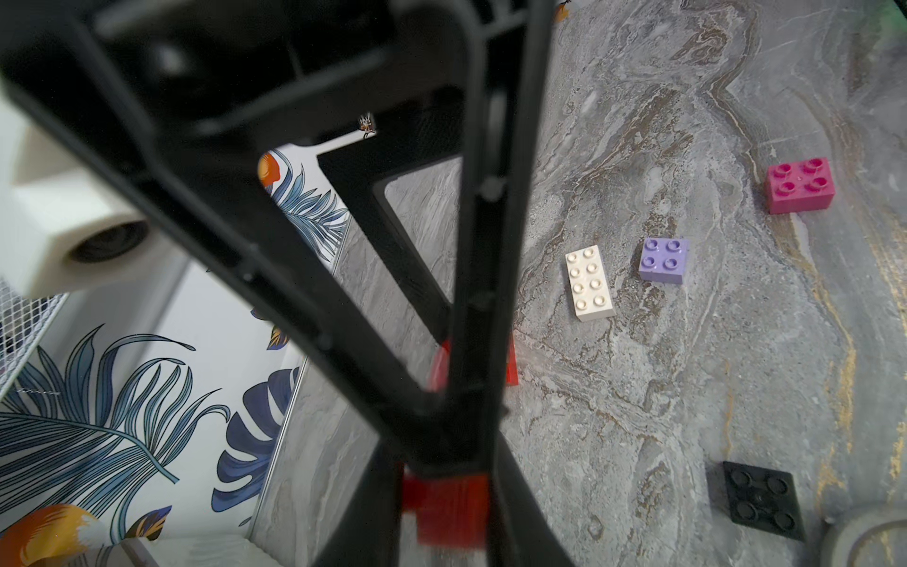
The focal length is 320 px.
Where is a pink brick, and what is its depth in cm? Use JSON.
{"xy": [798, 182], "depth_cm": 24.3}
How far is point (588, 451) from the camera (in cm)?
26.7
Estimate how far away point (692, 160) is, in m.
0.314
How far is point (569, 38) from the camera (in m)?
0.494
